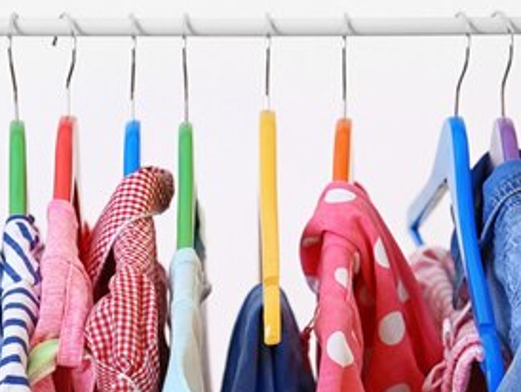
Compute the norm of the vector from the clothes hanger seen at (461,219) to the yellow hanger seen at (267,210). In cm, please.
approximately 11.7 centimeters

